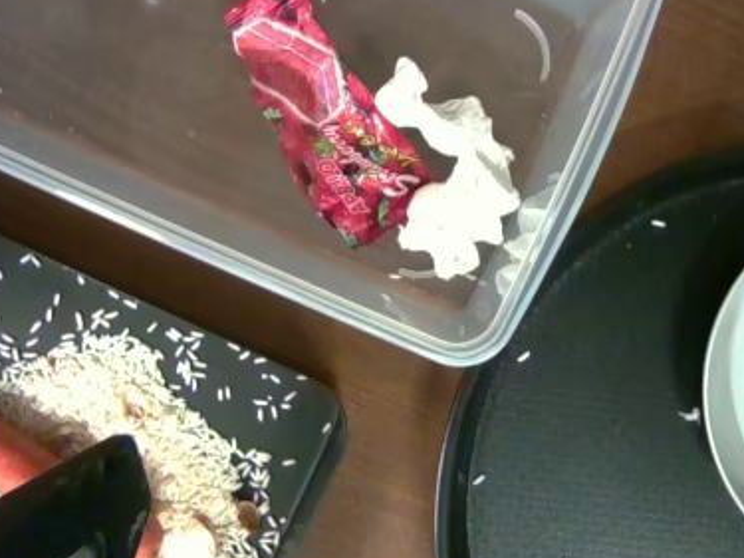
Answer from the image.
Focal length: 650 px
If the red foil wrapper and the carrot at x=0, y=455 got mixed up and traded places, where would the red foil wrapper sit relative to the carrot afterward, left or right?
Left

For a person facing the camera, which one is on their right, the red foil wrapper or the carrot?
The carrot

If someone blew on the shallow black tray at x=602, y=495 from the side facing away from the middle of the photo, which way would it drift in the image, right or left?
Left

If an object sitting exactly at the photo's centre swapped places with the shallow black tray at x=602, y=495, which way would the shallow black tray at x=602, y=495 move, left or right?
Left

